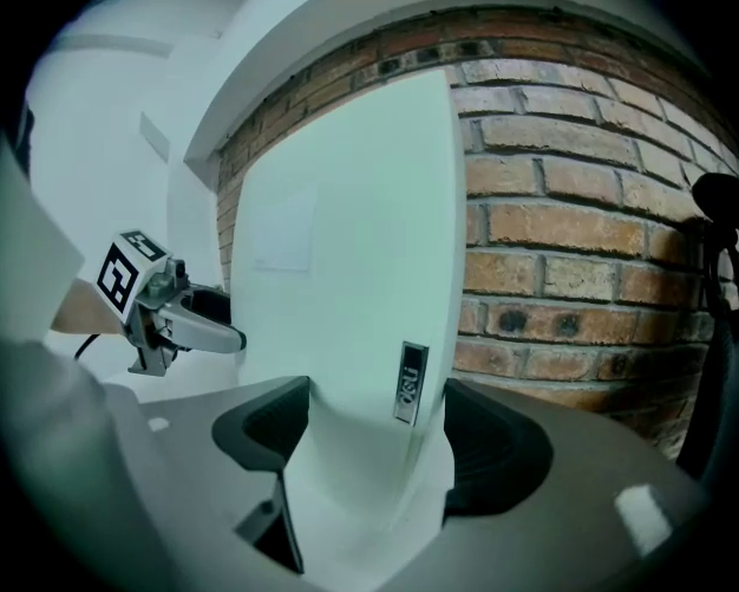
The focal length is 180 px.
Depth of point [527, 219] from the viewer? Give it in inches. around 6 in
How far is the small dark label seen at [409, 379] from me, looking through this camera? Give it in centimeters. around 7 cm
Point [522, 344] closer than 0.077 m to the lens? no
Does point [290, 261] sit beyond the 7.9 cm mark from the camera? yes
